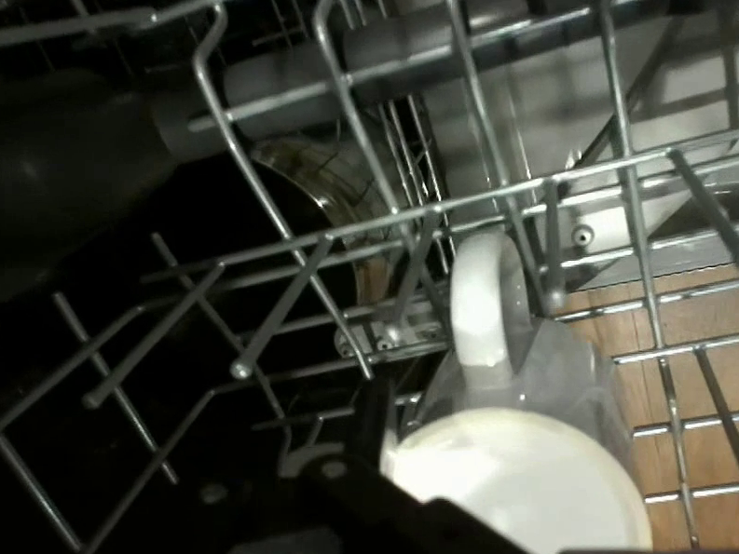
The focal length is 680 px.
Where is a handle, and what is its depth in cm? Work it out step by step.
Location: (491, 313)
Edges: (478, 235), (500, 385)
Apparent size = √((500 − 478)² + (385 − 235)²) = 152 px
True size ≈ 4.6 cm
Depth = focal length × true size / apparent size = 680 × 4.6 / 152 = 20.6 cm
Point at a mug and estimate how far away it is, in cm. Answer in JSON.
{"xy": [515, 443], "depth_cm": 17.9}
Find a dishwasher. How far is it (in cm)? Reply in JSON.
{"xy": [180, 184], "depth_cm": 25.3}
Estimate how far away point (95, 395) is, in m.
0.18
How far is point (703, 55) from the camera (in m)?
0.24
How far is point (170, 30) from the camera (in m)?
0.24
